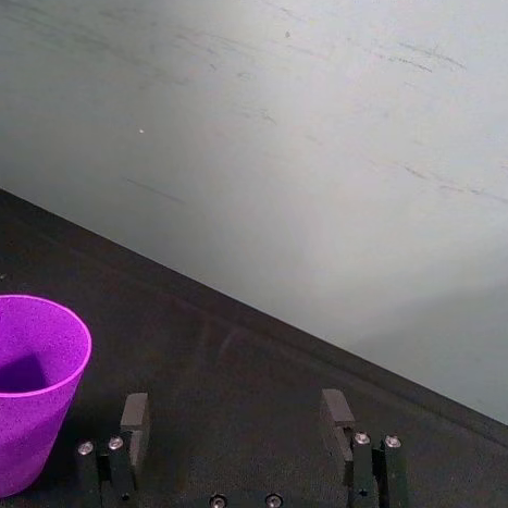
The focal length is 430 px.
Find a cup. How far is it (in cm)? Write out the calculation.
Location: (11, 355)
Edges: (2, 296), (34, 480)
Apparent size = sqrt((34 - 2)^2 + (480 - 296)^2) = 187 px
Actual size: about 9.6 cm
Depth = focal length * actual size / apparent size = 430 * 9.6 / 187 = 22.1 cm
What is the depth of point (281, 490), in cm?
27.2
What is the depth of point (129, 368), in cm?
31.7
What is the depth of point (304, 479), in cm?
28.2
